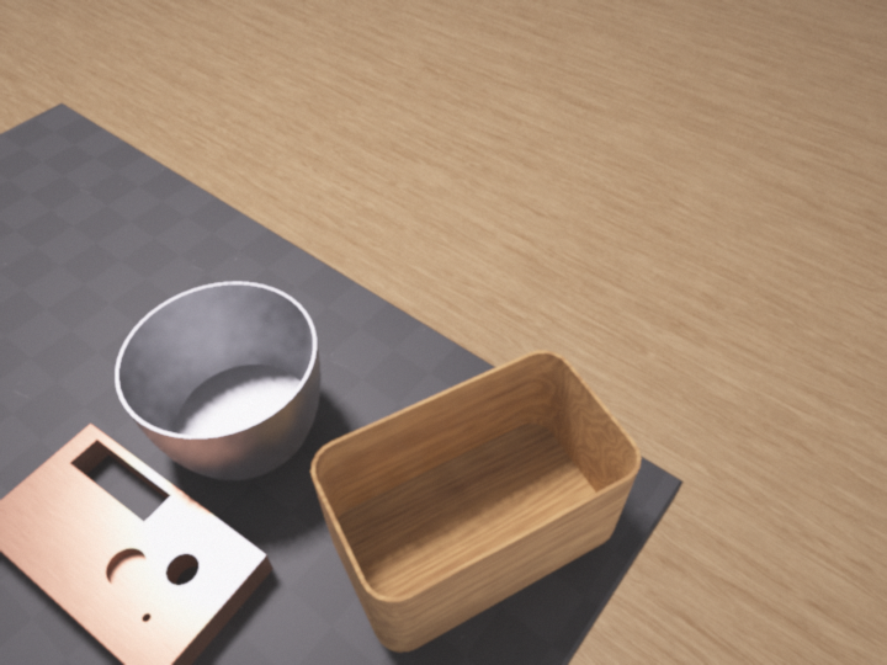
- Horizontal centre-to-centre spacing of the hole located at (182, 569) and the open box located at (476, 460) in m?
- ~0.17 meters
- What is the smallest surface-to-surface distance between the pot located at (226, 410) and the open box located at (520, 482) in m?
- ~0.04 meters
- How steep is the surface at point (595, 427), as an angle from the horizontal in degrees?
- ~90 deg
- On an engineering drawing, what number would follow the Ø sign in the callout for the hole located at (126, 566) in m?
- ~0.02 meters
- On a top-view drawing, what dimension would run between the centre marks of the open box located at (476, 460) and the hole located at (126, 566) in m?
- ~0.20 meters
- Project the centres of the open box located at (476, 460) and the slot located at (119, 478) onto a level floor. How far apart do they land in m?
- ~0.22 meters
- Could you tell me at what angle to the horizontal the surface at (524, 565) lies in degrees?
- ~90 deg
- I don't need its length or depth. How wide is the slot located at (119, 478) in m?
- ~0.02 meters
